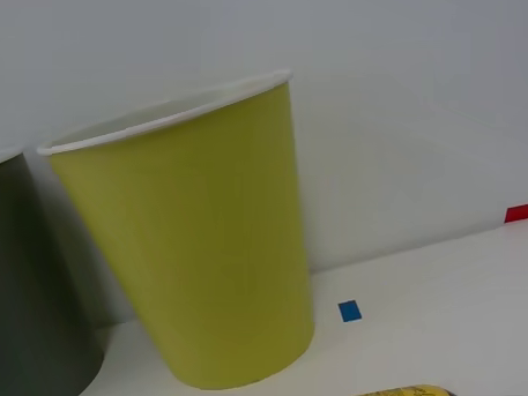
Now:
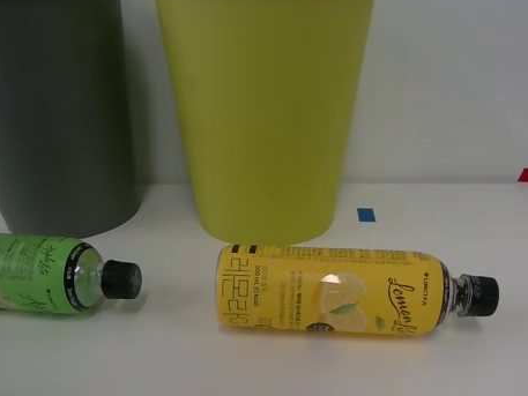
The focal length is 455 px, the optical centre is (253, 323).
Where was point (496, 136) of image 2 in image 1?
[466, 187]
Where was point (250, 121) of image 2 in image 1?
[185, 267]
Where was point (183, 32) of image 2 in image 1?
[85, 196]
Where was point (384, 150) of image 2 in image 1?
[351, 231]
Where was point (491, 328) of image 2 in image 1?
out of view
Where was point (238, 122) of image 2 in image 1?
[173, 271]
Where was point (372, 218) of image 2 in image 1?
[357, 314]
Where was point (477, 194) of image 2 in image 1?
[466, 252]
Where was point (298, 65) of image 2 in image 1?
[221, 198]
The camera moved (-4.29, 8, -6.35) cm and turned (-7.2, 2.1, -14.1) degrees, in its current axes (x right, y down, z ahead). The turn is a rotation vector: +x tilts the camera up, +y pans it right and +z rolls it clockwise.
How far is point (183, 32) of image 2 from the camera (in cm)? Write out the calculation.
Match in image 1: (85, 196)
Lens distortion: small
Corrected for the turn = (85, 196) rotated by (7.2, -2.1, 14.1) degrees = (103, 88)
Disparity in x = 103 - 183 = -80 px
Pixels from centre = 103 - 253 = -150 px
Depth = (focal length * move right - pixels from centre * move ahead) / disparity = (455 * (-4.29) - (-150) * (-6.35)) / (-80) = (-1951.95 - 952.5) / (-80) = -2904.45 / (-80) = 36.3 cm
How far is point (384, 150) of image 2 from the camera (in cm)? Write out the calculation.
Match in image 1: (351, 231)
Lens distortion: small
Corrected for the turn = (351, 231) rotated by (7.2, -2.1, 14.1) degrees = (363, 197)
Disparity in y = 197 - 150 = 47 px
Pixels from centre = 197 - 323 = -126 px
Depth = (focal length * move down - pixels from centre * move ahead) / disparity = (455 * 8 - (-126) * (-6.35)) / 47 = (3640 - 800.1) / 47 = 2839.9 / 47 = 60.4 cm
